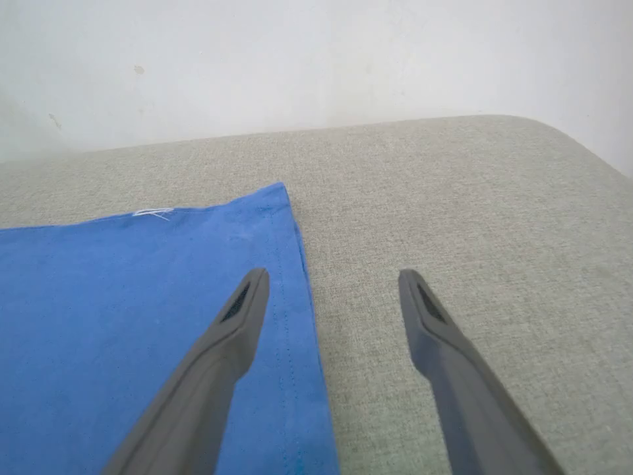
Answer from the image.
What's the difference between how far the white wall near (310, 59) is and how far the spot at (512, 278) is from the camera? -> about 0.213 m
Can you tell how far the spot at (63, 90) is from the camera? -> about 0.384 m
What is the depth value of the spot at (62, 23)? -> about 0.336 m
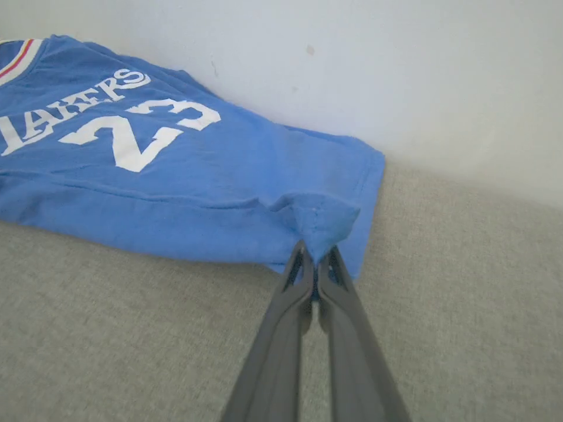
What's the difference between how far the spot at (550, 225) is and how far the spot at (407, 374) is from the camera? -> about 0.074 m
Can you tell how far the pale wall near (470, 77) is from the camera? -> about 0.248 m
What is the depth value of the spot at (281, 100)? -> about 0.358 m
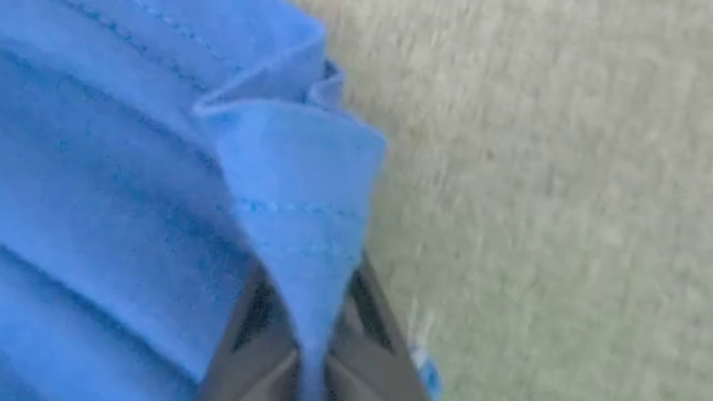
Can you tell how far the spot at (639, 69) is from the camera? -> about 0.113 m
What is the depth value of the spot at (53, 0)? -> about 0.100 m
